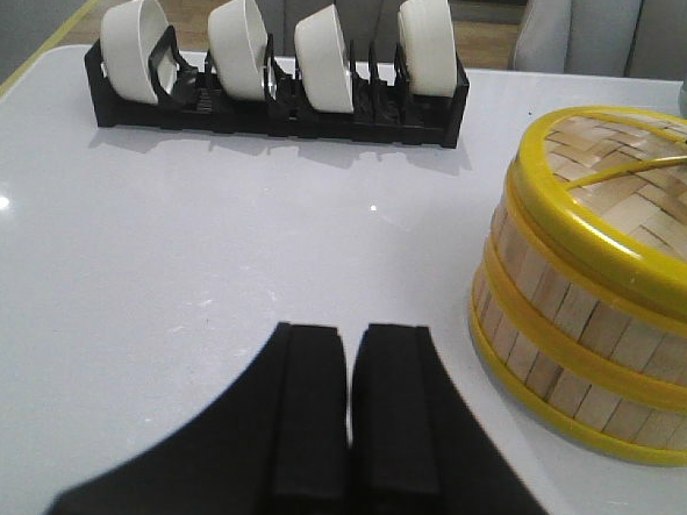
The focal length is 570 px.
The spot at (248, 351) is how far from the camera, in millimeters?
413 millimeters
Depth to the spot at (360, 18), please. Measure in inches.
54 inches
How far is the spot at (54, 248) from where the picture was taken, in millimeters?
482 millimeters
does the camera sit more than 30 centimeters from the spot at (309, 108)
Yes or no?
yes
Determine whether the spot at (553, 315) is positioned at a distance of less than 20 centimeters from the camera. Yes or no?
no
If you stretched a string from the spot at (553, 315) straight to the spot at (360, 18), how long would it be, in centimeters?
120 centimeters
